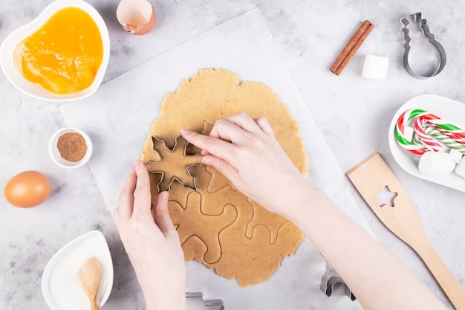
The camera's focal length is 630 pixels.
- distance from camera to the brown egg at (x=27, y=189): 75.2 cm
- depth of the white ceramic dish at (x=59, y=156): 77.1 cm
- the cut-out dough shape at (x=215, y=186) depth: 79.1 cm
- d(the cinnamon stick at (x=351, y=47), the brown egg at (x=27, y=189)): 44.2 cm
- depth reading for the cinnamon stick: 81.0 cm
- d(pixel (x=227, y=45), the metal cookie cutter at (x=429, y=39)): 26.6 cm
